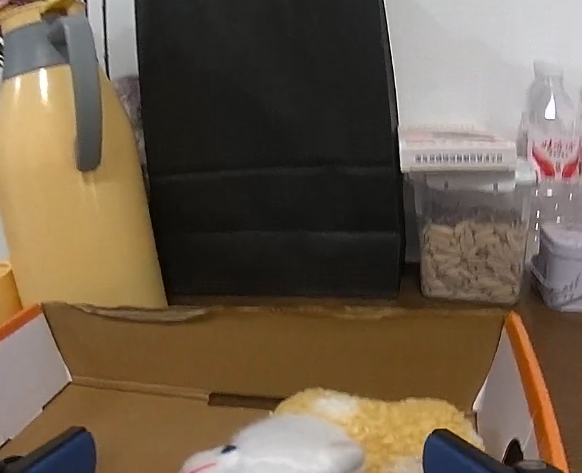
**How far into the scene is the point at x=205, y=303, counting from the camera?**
roughly 20.3 in

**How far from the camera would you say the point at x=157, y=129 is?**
roughly 20.0 in

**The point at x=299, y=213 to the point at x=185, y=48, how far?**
roughly 8.0 in

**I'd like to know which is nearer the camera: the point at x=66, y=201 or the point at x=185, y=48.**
the point at x=66, y=201

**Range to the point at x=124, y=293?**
roughly 16.7 in

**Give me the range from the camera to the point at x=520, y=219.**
roughly 16.4 in

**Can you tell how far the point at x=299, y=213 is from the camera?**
roughly 19.1 in

